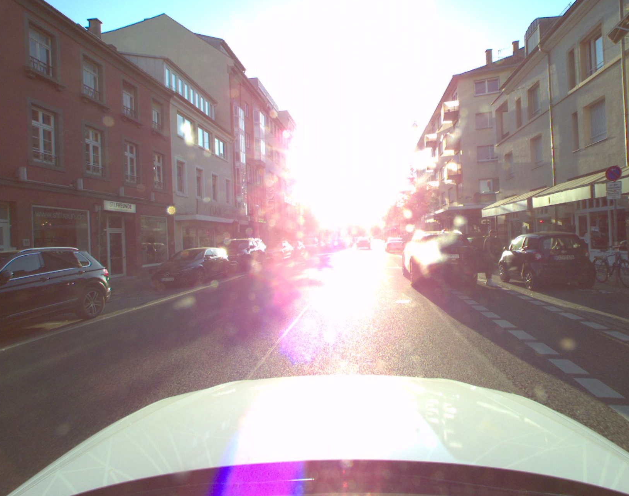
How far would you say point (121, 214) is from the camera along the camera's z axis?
17646 mm

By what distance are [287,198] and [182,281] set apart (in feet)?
120

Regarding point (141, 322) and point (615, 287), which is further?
point (615, 287)

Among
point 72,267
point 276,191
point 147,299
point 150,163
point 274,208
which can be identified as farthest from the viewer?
point 274,208

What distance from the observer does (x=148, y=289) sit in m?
14.8

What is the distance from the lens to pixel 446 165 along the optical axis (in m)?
41.8

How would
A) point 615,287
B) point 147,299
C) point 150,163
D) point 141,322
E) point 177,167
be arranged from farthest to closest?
point 177,167 > point 150,163 > point 147,299 > point 615,287 > point 141,322

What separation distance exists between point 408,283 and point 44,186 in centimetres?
1256

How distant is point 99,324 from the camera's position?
7892 millimetres

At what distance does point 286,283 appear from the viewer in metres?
13.0

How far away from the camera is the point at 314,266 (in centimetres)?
1986

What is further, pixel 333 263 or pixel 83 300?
pixel 333 263

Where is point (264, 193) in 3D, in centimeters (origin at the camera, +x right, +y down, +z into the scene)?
(-517, -558, 3906)

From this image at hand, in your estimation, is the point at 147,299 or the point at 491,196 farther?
the point at 491,196

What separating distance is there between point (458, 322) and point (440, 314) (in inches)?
23.5

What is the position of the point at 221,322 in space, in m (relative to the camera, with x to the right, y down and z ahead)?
(-1.73, 1.38, 7.22)

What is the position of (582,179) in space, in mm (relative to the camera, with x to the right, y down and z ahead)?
(11337, -2870, 15129)

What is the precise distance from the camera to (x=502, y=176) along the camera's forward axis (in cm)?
2434

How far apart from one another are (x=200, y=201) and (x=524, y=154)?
18.9 m

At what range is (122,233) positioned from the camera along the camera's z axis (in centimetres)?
1797

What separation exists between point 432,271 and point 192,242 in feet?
57.2

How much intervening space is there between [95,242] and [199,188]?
1063 centimetres

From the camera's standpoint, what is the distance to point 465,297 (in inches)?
354
